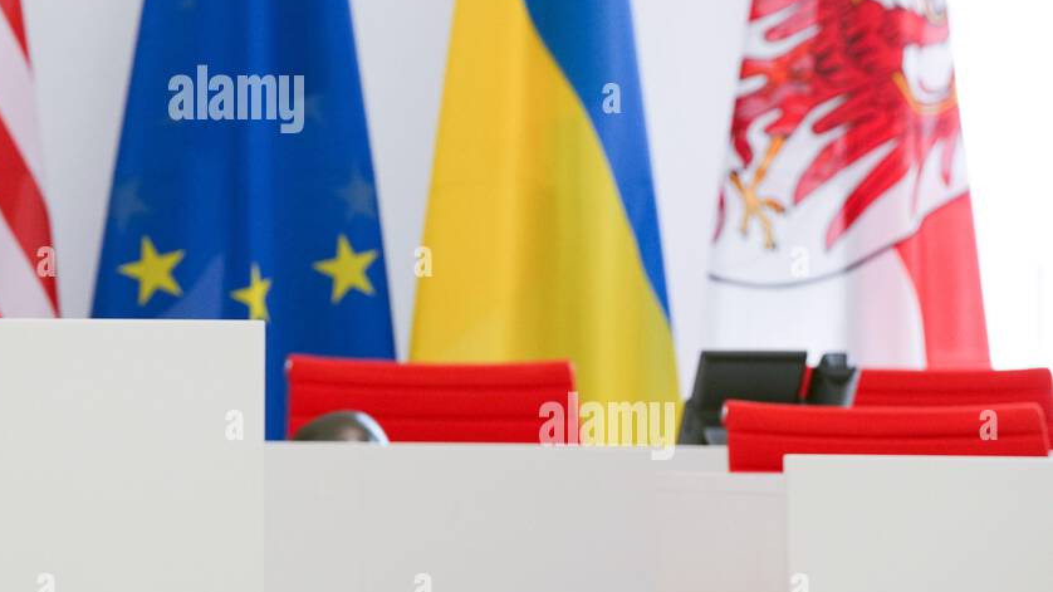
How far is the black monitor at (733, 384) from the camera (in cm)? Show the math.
Edge pixels: (687, 398), (803, 397)
True size ≈ 29.2 cm
Size in the image = √((803 − 687)² + (398 − 397)²) = 116 px
Focal length ≈ 4060 px
Depth = focal length × true size ÷ size in the image = 4060 × 29.2 ÷ 116 = 1022.0 cm
